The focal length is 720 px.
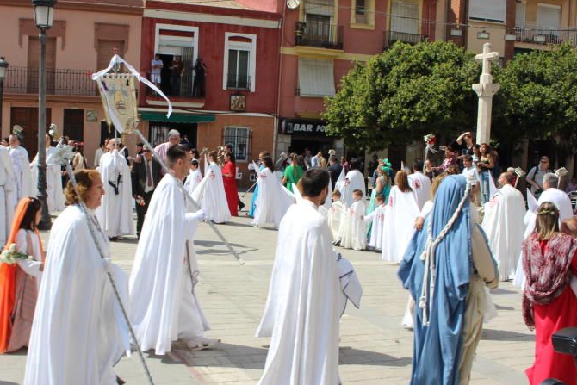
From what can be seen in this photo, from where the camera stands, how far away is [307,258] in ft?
15.0

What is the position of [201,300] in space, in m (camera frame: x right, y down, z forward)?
(-1.07, 1.33, 8.79)

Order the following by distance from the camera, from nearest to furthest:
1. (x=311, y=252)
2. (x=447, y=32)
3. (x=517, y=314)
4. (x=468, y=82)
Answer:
1. (x=311, y=252)
2. (x=517, y=314)
3. (x=468, y=82)
4. (x=447, y=32)

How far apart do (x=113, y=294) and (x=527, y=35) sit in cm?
3489

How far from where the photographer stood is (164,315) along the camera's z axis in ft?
20.6

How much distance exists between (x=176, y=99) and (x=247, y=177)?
4.50 metres

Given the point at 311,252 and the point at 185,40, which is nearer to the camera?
the point at 311,252

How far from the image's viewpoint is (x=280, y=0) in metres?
31.1

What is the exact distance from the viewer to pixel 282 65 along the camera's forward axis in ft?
103

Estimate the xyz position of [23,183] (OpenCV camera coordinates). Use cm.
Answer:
(-540, -18, 1429)

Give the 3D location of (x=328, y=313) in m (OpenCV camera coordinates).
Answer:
(0.25, 0.77, 4.57)

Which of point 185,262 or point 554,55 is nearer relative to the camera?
point 185,262

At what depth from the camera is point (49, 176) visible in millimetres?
17804

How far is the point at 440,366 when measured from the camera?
4859 mm

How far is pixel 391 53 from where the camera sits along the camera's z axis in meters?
29.3

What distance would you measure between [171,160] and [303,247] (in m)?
2.29

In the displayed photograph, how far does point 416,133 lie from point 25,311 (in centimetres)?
2375

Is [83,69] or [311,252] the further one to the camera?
[83,69]

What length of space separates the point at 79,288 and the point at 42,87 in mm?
9912

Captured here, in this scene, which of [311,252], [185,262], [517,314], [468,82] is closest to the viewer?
[311,252]

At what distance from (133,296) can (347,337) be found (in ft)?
7.73

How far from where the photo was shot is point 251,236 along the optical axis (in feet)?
50.2

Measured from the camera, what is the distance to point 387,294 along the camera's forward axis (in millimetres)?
9957
